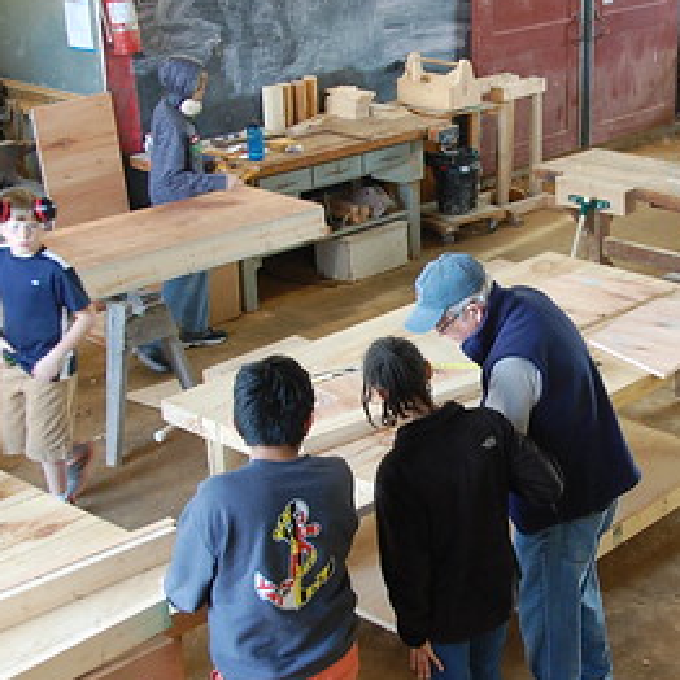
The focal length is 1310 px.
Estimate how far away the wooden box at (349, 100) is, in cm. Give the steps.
Endpoints: (324, 102), (373, 102)
Real span ≈ 32.5 cm
Apparent span = 373 − 324 = 49 px
Distance from the camera = focal length × real span ÷ apparent span = 1310 × 32.5 ÷ 49 = 868.9 cm
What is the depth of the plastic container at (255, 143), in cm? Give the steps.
Endpoints: (254, 125), (256, 161)
Real span ≈ 21.8 cm
Apparent span = √((256 − 254)² + (161 − 125)²) = 36 px
Distance from the camera = focal length × real span ÷ apparent span = 1310 × 21.8 ÷ 36 = 793.3 cm
